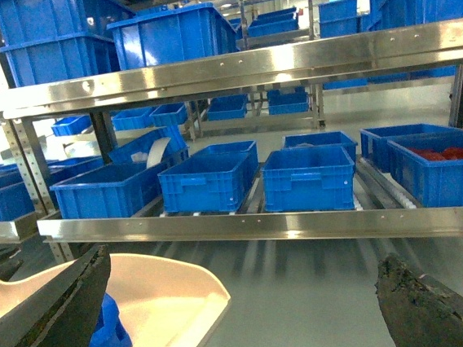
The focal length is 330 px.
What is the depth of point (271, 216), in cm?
117.7
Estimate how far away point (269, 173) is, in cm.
118.4
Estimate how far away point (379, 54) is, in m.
0.928
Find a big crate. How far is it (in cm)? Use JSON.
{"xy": [309, 177], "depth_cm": 115.9}
